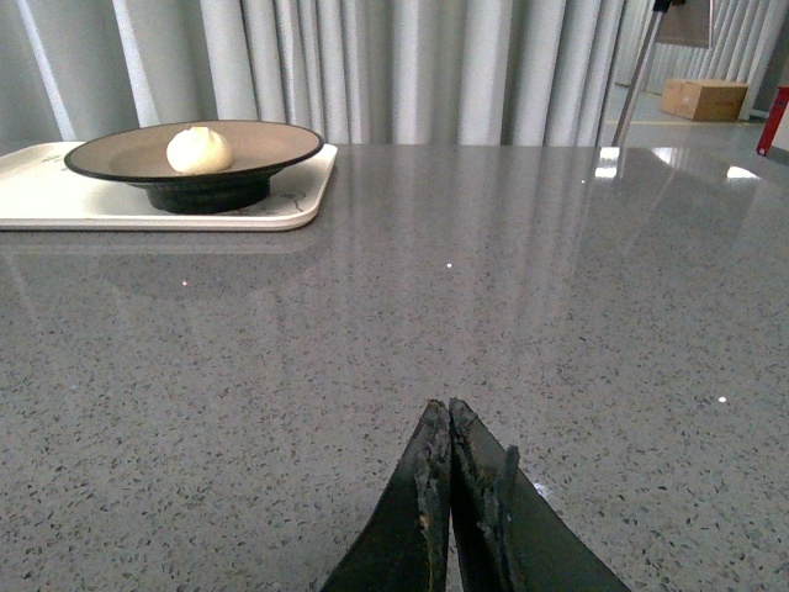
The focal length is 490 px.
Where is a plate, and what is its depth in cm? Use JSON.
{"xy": [127, 157], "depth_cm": 46.8}
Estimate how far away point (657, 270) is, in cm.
36.0
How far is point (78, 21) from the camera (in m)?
0.627
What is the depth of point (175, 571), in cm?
16.1
